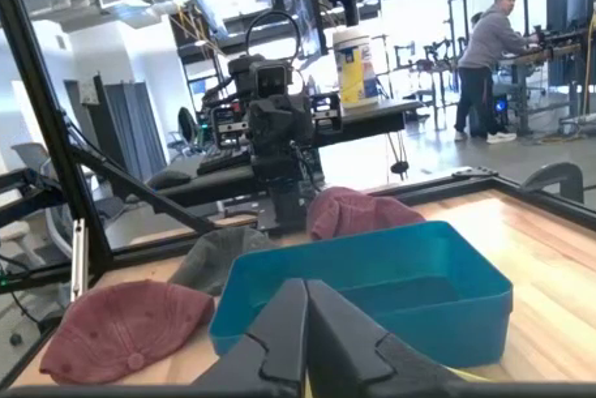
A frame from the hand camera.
Centering the claw on the maroon hat @ column 129, row 322 means moving it 165 mm left and 214 mm down.
I need to move sideways to line up with the blue bin @ column 410, row 273, and the move is 158 mm right.
In the pointing direction, the distance still to close between the jaws and the maroon hat @ column 129, row 322 is 310 mm.
